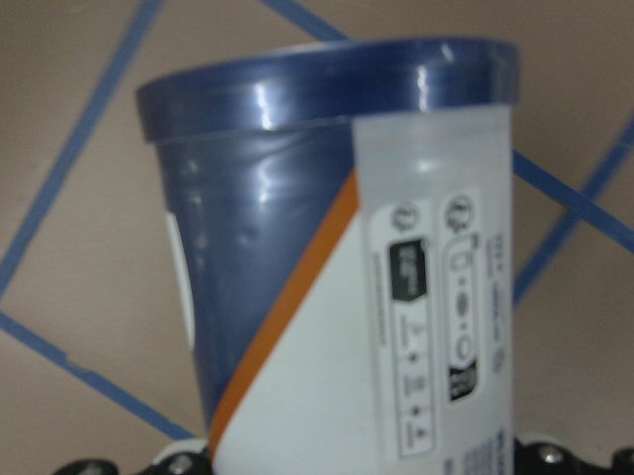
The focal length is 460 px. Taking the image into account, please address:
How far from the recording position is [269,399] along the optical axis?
10.6 cm

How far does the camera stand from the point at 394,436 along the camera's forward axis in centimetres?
10.8

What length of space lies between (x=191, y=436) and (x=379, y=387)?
211 millimetres

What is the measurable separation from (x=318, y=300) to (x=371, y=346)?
0.02 m

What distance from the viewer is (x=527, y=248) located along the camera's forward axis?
25.0 cm

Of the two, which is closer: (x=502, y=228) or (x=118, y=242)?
(x=502, y=228)

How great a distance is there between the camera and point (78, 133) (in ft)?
0.83

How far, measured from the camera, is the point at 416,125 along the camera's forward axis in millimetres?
104

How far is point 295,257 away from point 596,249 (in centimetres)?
21.4

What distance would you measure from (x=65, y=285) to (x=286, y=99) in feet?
0.74

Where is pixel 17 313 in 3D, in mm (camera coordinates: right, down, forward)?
(-177, 44, 269)

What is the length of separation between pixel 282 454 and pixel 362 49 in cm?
9.5

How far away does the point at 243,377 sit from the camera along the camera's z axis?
109mm

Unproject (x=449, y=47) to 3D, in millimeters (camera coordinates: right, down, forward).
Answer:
(47, -69, 166)

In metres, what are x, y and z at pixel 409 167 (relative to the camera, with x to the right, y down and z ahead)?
(0.021, -0.016, 0.105)

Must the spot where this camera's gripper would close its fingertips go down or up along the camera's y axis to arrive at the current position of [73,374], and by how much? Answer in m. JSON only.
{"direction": "down", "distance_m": 0.023}

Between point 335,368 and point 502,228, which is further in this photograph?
point 502,228

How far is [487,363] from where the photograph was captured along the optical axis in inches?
6.64

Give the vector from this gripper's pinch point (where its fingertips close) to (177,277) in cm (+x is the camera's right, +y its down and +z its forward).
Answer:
(-9.2, -3.6, 10.1)

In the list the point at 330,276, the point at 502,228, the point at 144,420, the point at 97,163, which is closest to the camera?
the point at 330,276

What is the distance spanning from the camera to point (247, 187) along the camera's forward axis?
0.333 feet

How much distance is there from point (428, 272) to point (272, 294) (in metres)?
0.04

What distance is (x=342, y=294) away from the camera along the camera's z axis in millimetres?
101

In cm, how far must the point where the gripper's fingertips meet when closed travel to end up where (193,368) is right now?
13.9

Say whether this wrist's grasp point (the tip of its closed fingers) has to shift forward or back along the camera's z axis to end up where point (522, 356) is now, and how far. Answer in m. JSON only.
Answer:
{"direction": "forward", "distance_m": 0.099}

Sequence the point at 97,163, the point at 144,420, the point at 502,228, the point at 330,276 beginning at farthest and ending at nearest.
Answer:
1. the point at 144,420
2. the point at 97,163
3. the point at 502,228
4. the point at 330,276

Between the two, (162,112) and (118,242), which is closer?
(162,112)
